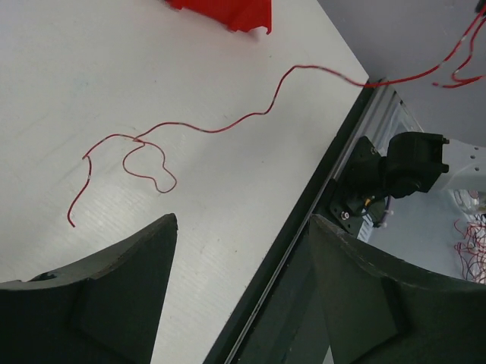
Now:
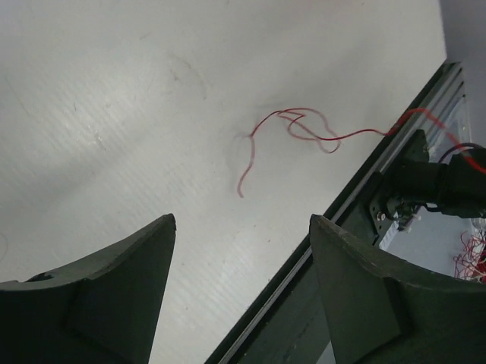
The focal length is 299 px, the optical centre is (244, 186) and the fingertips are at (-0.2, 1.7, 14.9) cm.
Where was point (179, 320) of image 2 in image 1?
[165, 329]
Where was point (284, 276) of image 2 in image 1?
[267, 281]
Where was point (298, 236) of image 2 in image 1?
[264, 245]
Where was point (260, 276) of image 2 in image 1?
[236, 284]
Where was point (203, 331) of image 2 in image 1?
[191, 338]
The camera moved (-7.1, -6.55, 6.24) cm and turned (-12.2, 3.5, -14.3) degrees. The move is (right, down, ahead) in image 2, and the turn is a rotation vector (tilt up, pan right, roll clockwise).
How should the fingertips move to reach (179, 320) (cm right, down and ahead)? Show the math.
Same point in image 1: (165, 329)
Lens distortion: small
Without the rotation = (165, 329) rotated by (12.2, -3.5, 14.3) degrees = (127, 235)
Disparity in y = 235 − 320 = -85 px
Pixels from centre = 235 − 186 = 49 px
Depth = (focal length × move down − pixels from centre × move ahead) ÷ disparity = (299 × (-6.55) − 49 × 6.24) ÷ (-85) = (-1958.45 − 305.76) ÷ (-85) = -2264.21 ÷ (-85) = 26.6 cm
Right of the camera ≈ -5.9 cm
Down from the camera ≈ 12.1 cm
Offset = (right, down, depth) − fingertips = (-5.9, 12.1, 26.6) − (-0.2, 1.7, 14.9) = (-5.7, 10.4, 11.7) cm
Between the fingers? no
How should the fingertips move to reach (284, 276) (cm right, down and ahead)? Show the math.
Same point in image 1: (267, 281)
Lens distortion: small
Without the rotation = (267, 281) rotated by (12.2, -3.5, 14.3) degrees = (233, 215)
Disparity in y = 215 − 276 = -61 px
Pixels from centre = 215 − 186 = 29 px
Depth = (focal length × move down − pixels from centre × move ahead) ÷ disparity = (299 × (-6.55) − 29 × 6.24) ÷ (-61) = (-1958.45 − 180.96) ÷ (-61) = -2139.41 ÷ (-61) = 35.1 cm
Right of the camera = (x − centre x) × depth ÷ focal length = (284 − 244) × 35.1 ÷ 299 = 4.7 cm
Down from the camera = (y − centre y) × depth ÷ focal length = (276 − 186) × 35.1 ÷ 299 = 10.6 cm
Offset = (right, down, depth) − fingertips = (4.7, 10.6, 35.1) − (-0.2, 1.7, 14.9) = (4.9, 8.9, 20.2) cm
Between the fingers? no
